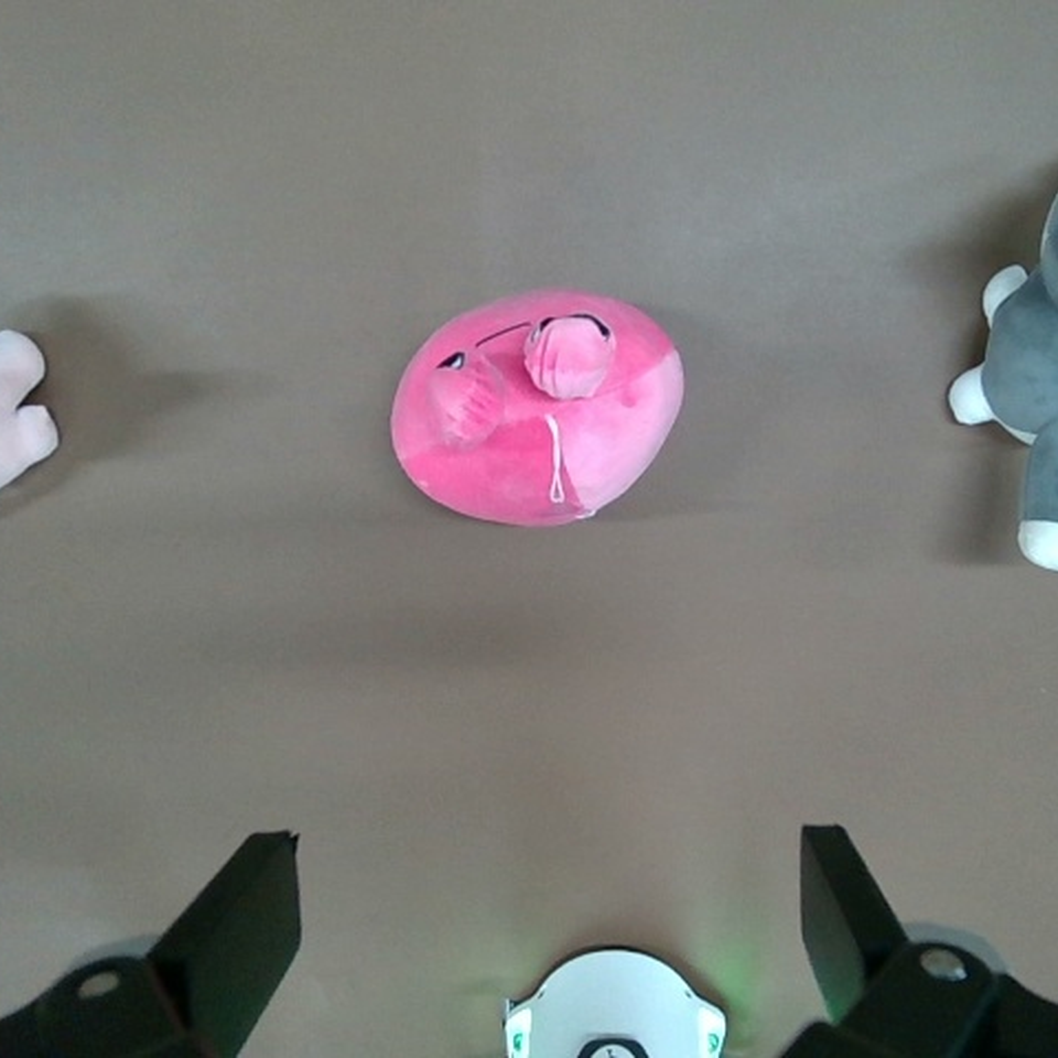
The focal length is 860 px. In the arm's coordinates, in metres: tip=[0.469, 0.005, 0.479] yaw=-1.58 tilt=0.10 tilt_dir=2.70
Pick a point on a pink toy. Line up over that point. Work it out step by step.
Pink toy: pixel (536, 406)
Where the gripper would land: (608, 502)
Gap right in the picture ≈ -0.039 m
Gap up in the picture ≈ 0.065 m
Picture right, in the arm's axes = (cos(yaw), sin(yaw)) = (cos(-1.58), sin(-1.58)) = (-0.009, -1.000)
Picture up, in the arm's axes = (-sin(yaw), cos(yaw)) = (1.000, -0.009)
Move = gap right × picture right + gap up × picture up = -0.039 × (-0.009, -1.000) + 0.065 × (1.000, -0.009) = (0.065, 0.038) m
Goal = tip + move = (0.469, 0.005) + (0.065, 0.038) = (0.534, 0.043) m
Length of the move = √(0.065² + 0.038²) = 0.075 m
Lined up before moving (within 0.02 m)? 0.075 ≥ 0.02, so no
